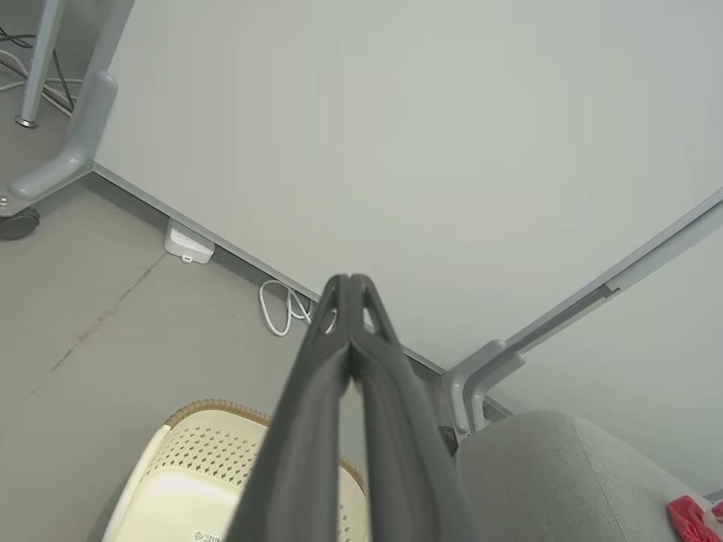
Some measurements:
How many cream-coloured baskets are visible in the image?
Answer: One basket
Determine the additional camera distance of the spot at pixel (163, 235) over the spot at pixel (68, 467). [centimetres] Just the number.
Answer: 32.8
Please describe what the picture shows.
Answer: A grey gripper points towards large pale panels standing on a grey floor, with a cream perforated basket and a grey upholstered object in the foreground.
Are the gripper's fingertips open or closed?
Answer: Closed
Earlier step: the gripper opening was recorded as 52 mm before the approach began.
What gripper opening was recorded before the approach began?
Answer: The recorded gripper opening was 52 mm.
